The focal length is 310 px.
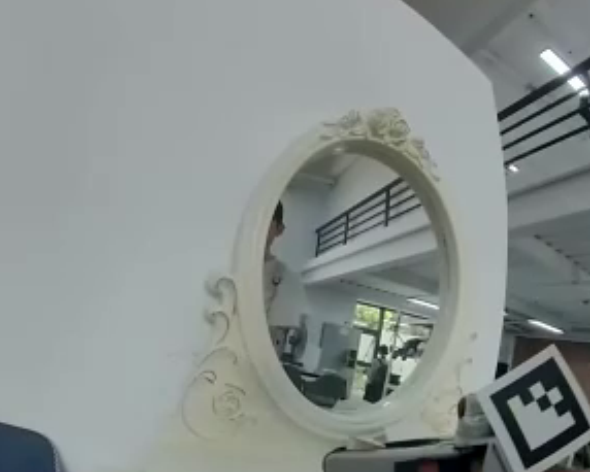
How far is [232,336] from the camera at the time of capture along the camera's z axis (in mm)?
524

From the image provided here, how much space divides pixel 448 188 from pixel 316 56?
1.369ft

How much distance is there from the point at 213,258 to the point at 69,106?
1.482ft

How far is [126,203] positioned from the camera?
21.24 inches

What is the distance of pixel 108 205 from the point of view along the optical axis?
528 mm

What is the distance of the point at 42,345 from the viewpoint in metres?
0.42

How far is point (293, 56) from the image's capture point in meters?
0.73

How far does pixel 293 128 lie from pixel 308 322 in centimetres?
39.1

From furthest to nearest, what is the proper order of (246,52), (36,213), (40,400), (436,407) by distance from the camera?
(246,52) > (436,407) > (36,213) > (40,400)

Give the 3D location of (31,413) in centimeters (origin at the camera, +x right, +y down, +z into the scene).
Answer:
(-48.6, 31.2, 37.6)

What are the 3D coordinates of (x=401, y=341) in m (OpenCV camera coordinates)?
(0.241, 0.217, 0.676)

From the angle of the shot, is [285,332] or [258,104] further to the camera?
[258,104]

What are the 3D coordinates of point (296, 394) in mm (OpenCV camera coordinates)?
(14, 288, 534)

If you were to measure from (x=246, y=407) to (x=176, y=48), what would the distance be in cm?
76.8

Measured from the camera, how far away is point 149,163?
571 millimetres

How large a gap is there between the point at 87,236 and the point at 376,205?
601 mm

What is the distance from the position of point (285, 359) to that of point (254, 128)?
1.507 ft

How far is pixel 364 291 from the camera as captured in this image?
0.67 m

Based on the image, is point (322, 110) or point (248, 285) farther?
point (322, 110)

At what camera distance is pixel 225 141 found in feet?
2.05

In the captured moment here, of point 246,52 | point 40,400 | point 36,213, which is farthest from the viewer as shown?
point 246,52

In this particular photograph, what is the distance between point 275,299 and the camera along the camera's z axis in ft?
1.92

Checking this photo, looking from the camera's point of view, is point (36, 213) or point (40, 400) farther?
point (36, 213)
